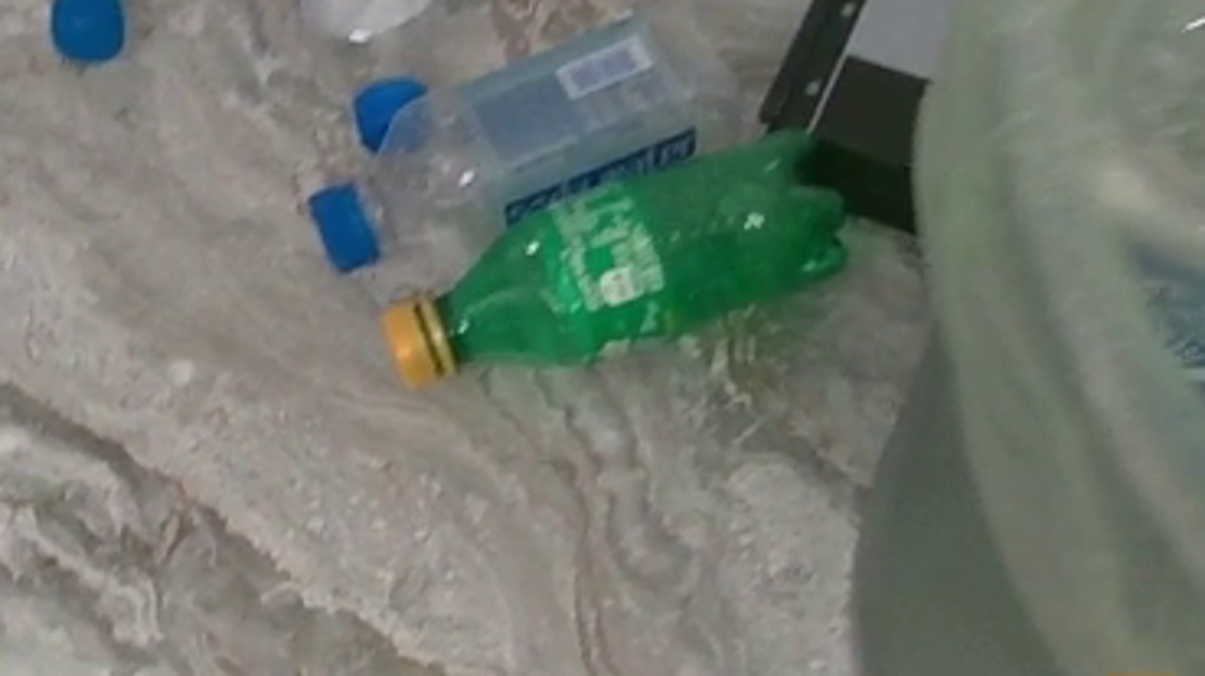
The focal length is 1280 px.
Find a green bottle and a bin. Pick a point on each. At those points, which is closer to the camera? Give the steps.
Green bottle: at (622, 266), depth ≈ 42.2 cm
Bin: at (1069, 106), depth ≈ 17.1 cm
Depths: 17.1 < 42.2
Closer to the camera: bin
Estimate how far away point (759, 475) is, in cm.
44.3
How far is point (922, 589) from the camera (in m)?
0.361
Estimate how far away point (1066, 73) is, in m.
0.175
